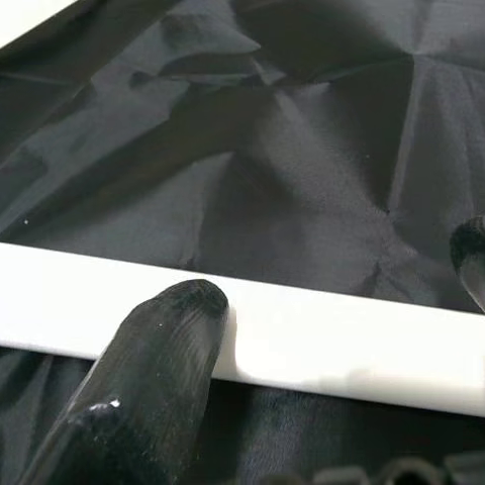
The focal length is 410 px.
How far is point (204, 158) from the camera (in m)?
0.17
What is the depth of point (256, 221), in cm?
15.5
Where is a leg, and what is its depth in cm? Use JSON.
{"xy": [311, 349], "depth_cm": 11.2}
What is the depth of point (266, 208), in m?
0.16
